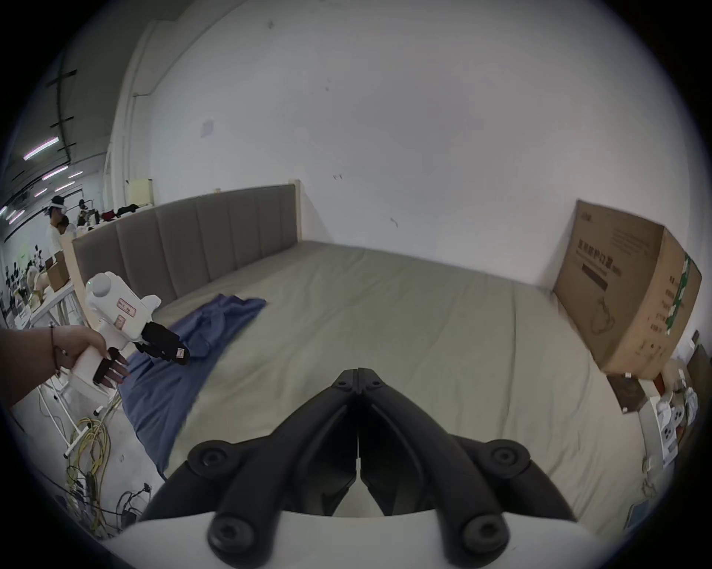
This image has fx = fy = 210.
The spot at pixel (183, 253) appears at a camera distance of 61.0 cm.
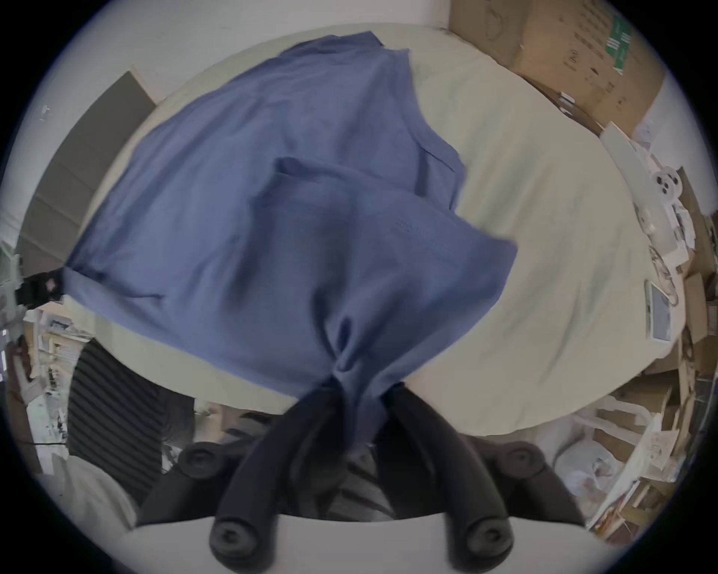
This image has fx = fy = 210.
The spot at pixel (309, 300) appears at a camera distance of 11.7 cm.
